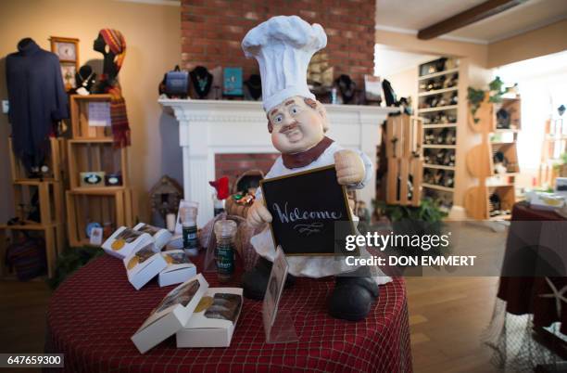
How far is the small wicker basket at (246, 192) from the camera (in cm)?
126.3
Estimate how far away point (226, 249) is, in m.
1.05
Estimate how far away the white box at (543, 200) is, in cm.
182.6
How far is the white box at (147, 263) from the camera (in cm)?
96.2
